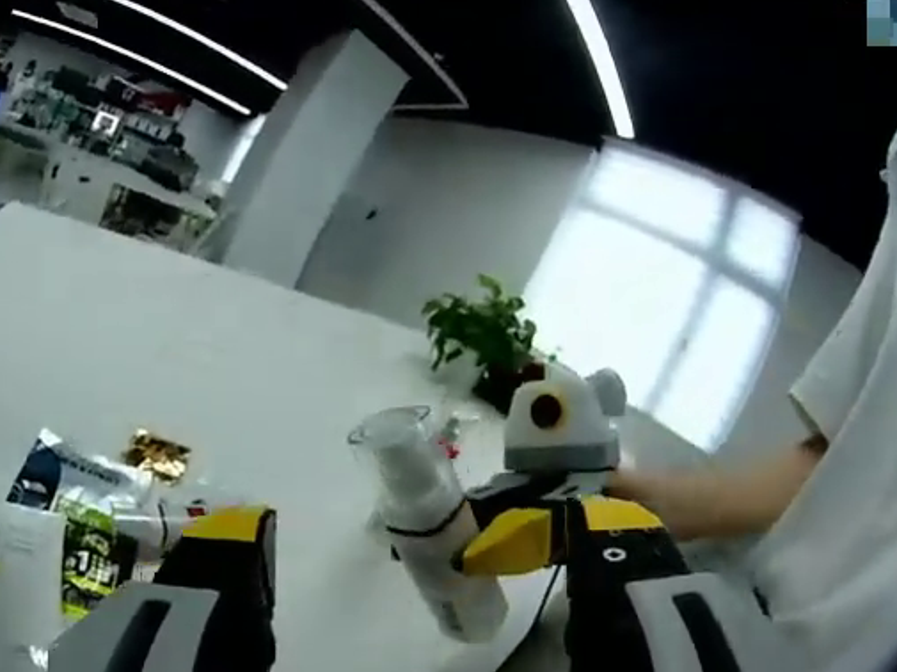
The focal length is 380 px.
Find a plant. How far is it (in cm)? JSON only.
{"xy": [487, 326], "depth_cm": 109.0}
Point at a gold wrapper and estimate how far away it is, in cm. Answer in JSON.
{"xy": [151, 454], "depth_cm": 28.2}
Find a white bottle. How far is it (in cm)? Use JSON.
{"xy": [423, 509], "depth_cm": 12.4}
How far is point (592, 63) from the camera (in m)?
1.58
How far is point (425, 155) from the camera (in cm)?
339.4
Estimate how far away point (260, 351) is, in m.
0.67
